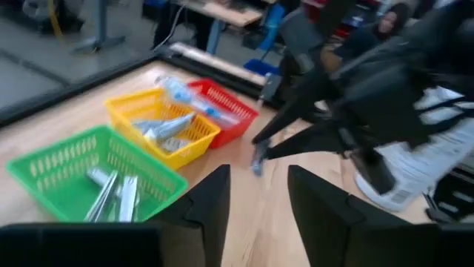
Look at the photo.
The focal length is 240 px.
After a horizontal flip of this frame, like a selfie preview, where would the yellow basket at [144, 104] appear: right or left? Right
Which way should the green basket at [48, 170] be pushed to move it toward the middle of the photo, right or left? Right
